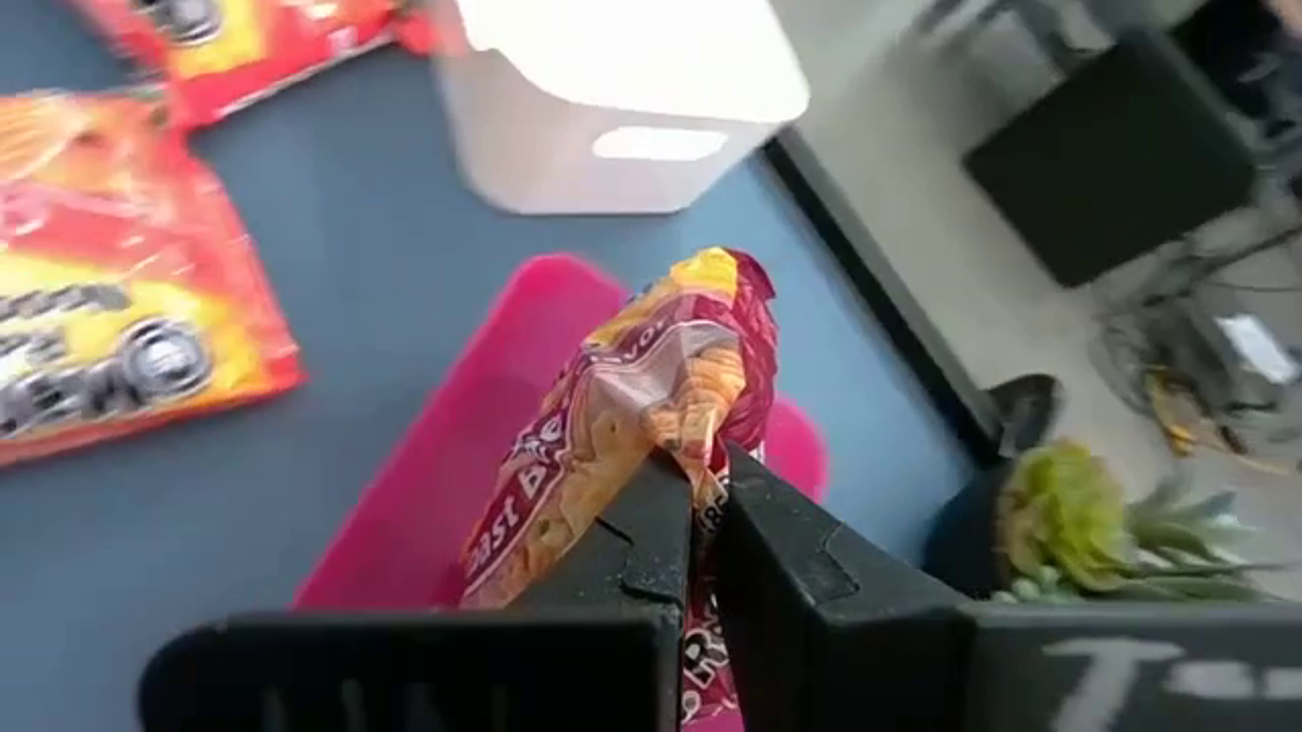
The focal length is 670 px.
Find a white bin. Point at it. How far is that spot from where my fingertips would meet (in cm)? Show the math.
Where the fingertips would meet: pixel (711, 476), depth ≈ 10.9 cm
White bin: pixel (617, 94), depth ≈ 23.4 cm
Ahead = object depth - fingertip depth = 23.4 - 10.9 = 12.5 cm
Right of the fingertips ≈ -2.1 cm
Down from the fingertips ≈ -11.3 cm
Straight-line distance = √(ahead² + right² + down²) = √(12.5² + (-2.1)² + (-11.3)²) = 17.0 cm
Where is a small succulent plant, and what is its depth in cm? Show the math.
Location: (1091, 547)
Edges: (997, 520), (1237, 520)
Span in pixels = 1237 - 997 = 240 px
Physical span ≈ 10.2 cm
Distance from the camera = focal length · physical span / span in pixels = 670 · 10.2 / 240 = 28.5 cm
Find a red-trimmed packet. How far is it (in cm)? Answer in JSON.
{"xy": [147, 342], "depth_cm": 17.7}
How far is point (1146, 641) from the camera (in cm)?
3.4
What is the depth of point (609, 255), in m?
0.311
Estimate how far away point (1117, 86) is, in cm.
186.7
